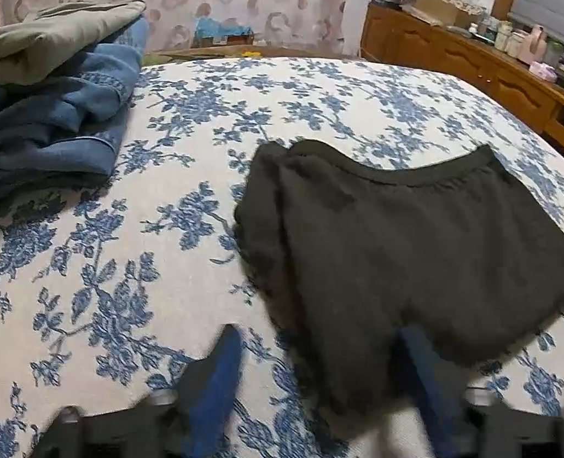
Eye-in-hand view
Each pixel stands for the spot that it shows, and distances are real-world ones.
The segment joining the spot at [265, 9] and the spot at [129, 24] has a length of 190.6 cm.
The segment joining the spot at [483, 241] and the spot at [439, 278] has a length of 5.3 cm.
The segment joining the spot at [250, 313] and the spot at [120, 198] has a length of 11.4 cm.
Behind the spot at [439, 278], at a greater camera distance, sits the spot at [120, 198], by 4.2 cm.
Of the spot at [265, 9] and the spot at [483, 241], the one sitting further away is the spot at [265, 9].
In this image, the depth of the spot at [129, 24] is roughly 26.3 cm.
